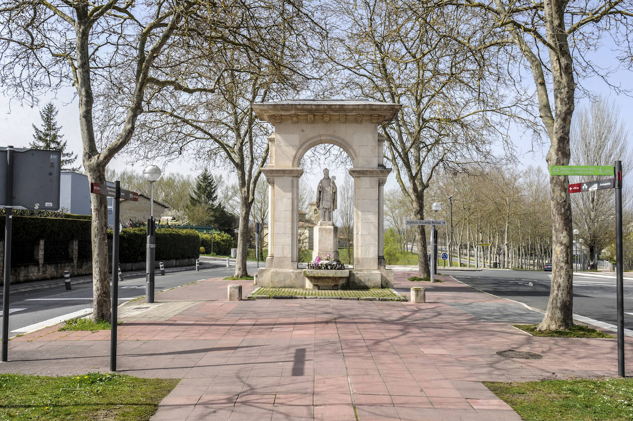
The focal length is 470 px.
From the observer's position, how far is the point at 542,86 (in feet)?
34.5

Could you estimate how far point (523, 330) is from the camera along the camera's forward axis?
32.5 feet

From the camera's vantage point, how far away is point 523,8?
9.63 metres

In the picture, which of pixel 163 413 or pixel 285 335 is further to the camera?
pixel 285 335

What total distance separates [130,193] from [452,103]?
14.1 m

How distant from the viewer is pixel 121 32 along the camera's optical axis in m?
10.8

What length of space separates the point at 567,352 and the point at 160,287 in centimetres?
1630

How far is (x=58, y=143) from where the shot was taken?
168 feet

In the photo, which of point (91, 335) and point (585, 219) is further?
point (585, 219)

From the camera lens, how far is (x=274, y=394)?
5355 mm

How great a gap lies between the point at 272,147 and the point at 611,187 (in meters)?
13.2

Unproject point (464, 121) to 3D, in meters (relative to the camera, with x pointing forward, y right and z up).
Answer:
(20.86, 6.55, 3.94)

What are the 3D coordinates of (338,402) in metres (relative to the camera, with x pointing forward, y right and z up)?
(5.06, 0.23, -2.06)

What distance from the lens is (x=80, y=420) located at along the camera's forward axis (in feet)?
14.4

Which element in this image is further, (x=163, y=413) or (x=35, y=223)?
(x=35, y=223)

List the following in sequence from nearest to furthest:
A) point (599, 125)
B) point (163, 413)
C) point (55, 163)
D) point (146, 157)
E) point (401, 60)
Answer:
point (163, 413), point (55, 163), point (401, 60), point (146, 157), point (599, 125)

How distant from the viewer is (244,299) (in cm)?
1430

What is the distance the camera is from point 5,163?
6.96 metres

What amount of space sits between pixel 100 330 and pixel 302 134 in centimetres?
1103

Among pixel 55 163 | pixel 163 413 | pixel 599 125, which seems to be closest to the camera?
pixel 163 413

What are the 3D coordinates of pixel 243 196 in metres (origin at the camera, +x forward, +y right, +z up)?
(22.64, -3.53, 0.65)

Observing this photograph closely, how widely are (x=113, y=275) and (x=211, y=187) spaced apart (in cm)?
5733

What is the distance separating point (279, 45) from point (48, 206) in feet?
19.1
